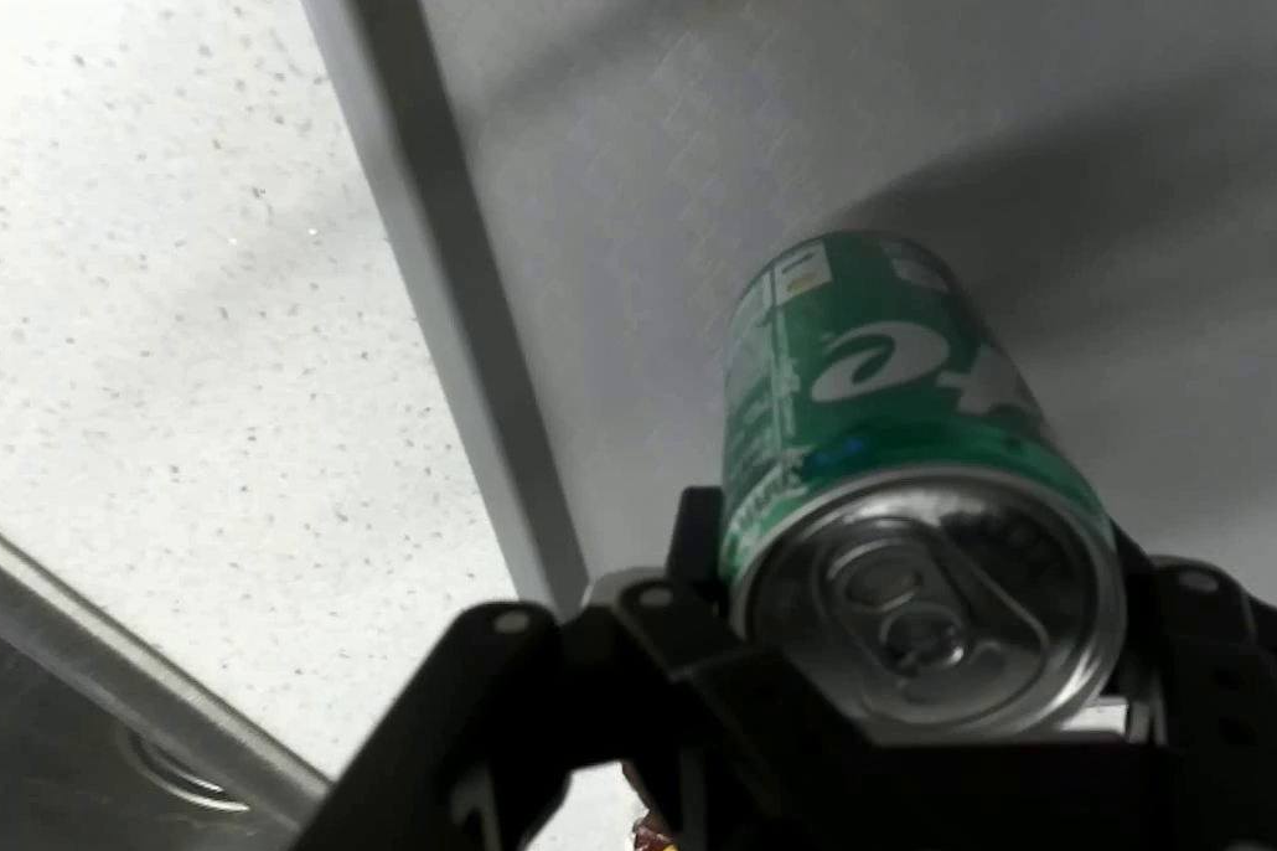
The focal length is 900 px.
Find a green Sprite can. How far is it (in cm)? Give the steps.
Location: (920, 568)
Edge pixels: (731, 606), (1040, 413)
Span in pixels = sqrt((1040 - 731)^2 + (606 - 413)^2) = 364 px
Actual span: about 5.5 cm
Depth = focal length * actual span / span in pixels = 900 * 5.5 / 364 = 13.6 cm
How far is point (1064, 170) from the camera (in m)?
0.228
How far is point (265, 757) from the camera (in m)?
0.374
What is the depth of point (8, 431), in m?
0.284
